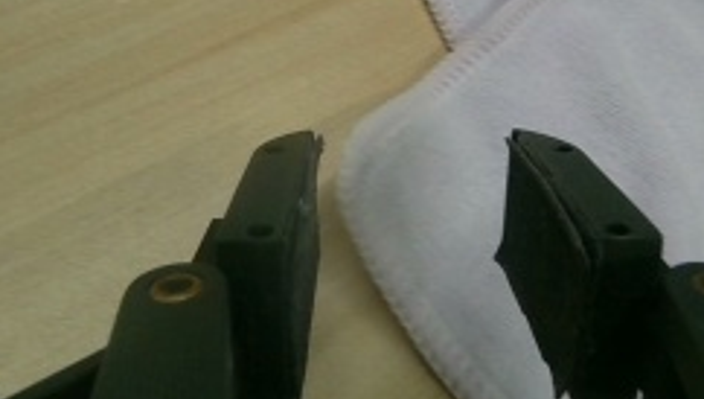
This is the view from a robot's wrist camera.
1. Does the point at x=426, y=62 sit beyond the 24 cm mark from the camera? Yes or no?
No.
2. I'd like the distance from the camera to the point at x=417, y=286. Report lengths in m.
Approximately 0.105 m.
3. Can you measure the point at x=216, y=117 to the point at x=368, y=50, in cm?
Approximately 4.2 cm.
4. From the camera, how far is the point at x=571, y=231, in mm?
Approximately 76 mm.
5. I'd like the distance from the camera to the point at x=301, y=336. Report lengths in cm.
Approximately 8.0 cm.
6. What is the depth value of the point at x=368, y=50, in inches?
Approximately 5.9 in.
